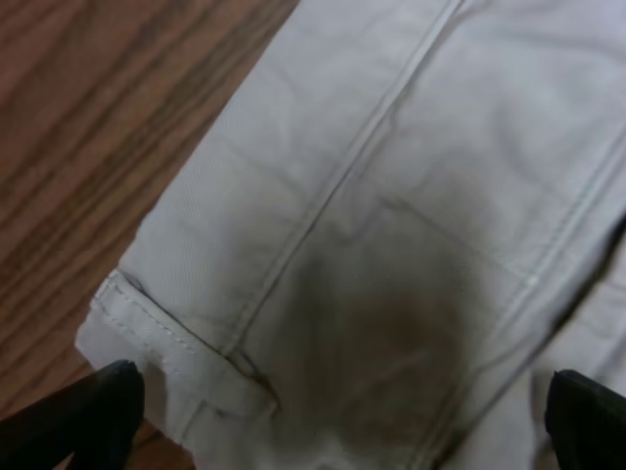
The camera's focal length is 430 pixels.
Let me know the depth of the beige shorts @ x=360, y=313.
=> 12.8 cm
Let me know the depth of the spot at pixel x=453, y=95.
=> 12.5 cm
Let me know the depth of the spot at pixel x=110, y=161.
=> 14.3 cm
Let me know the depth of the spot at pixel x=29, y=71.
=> 14.8 cm
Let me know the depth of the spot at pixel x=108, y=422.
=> 8.6 cm
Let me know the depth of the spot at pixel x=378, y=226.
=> 12.8 cm
